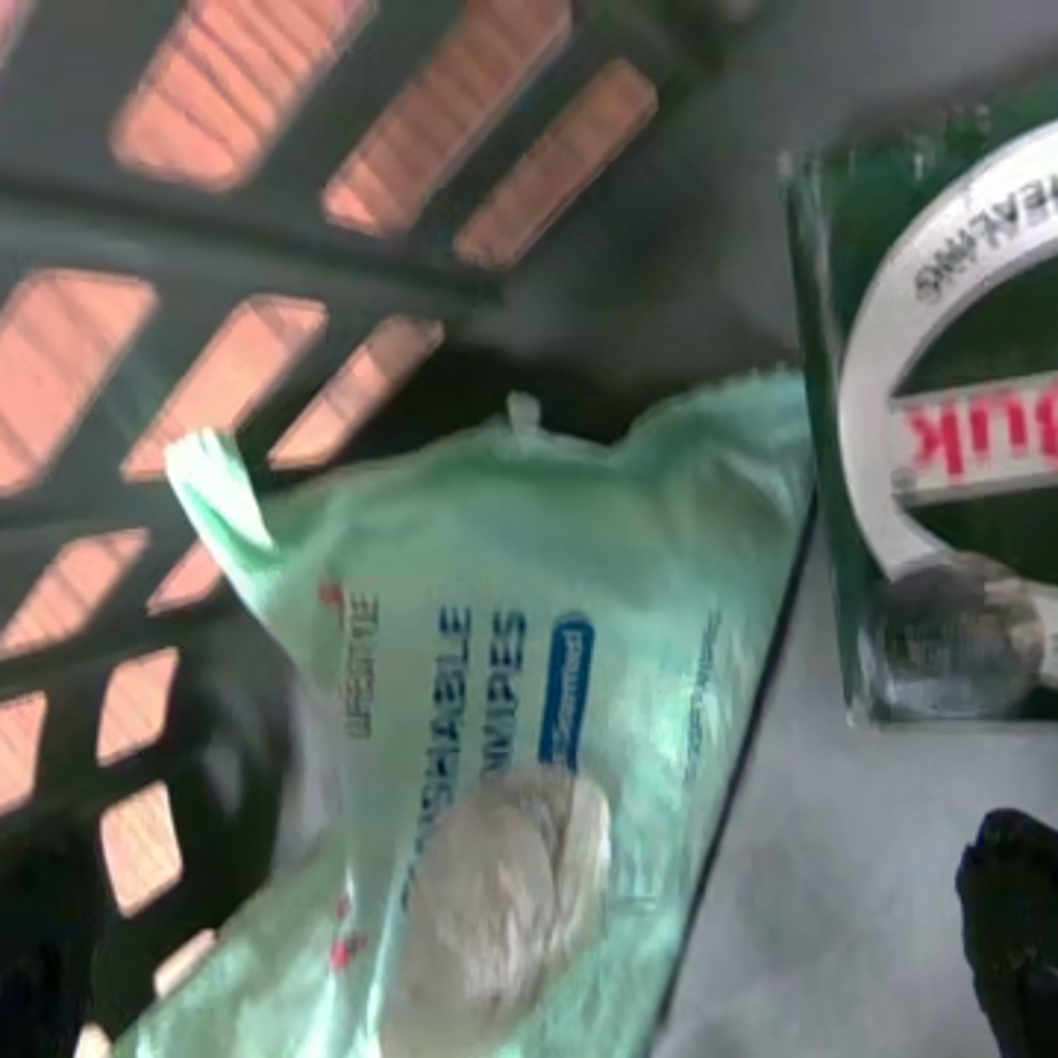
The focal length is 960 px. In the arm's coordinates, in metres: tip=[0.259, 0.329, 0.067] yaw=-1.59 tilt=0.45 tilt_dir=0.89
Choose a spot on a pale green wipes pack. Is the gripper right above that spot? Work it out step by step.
Pale green wipes pack: at (509, 586)
Spot straight below the gripper: (551, 819)
Error right in the image ≈ -0.004 m
Error up in the image ≈ 0.027 m
Image right, in the arm's axes = (cos(yaw), sin(yaw)) = (cos(-1.59), sin(-1.59)) = (-0.019, -1.000)
Image up, in the arm's axes = (-sin(yaw), cos(yaw)) = (1.000, -0.019)
Move = error right × image right + error up × image up = -0.004 × (-0.019, -1.000) + 0.027 × (1.000, -0.019) = (0.027, 0.003) m
Target = tip + move = (0.259, 0.329) + (0.027, 0.003) = (0.286, 0.332) m
Length of the move = √(0.027² + 0.003²) = 0.027 m
Lined up (within 0.02 m)? 0.027 ≥ 0.02, so no
